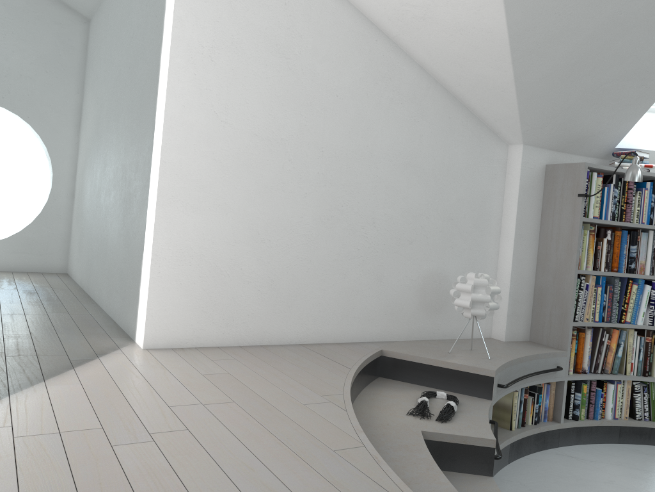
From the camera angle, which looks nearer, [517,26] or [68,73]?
[517,26]

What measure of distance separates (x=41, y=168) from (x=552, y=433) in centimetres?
851

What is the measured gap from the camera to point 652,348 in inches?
171

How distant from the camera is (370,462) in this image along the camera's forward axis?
1806 millimetres

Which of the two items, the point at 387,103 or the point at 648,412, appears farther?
the point at 648,412

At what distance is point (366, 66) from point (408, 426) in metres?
2.19

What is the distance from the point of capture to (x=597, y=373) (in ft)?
14.0

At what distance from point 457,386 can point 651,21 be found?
95.2 inches

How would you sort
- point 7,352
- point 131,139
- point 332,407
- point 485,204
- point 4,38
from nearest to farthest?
point 332,407 → point 7,352 → point 131,139 → point 485,204 → point 4,38

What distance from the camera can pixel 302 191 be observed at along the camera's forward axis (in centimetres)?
344

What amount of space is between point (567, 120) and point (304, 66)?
6.46 feet

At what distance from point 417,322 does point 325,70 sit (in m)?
1.81

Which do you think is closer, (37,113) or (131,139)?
(131,139)

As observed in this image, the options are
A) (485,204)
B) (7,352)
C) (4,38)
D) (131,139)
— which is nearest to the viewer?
(7,352)

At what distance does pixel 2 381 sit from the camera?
227cm

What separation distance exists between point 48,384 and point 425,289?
249 centimetres

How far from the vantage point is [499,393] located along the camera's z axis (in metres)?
3.43

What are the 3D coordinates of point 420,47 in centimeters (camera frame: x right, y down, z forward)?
(60, -117, 365)

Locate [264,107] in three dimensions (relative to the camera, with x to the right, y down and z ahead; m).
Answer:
(-0.36, -0.70, 3.28)

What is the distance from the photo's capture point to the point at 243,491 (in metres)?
1.54

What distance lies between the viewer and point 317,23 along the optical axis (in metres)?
3.43

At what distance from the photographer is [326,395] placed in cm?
248

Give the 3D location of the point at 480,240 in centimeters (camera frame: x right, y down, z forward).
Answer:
(114, 9, 423)
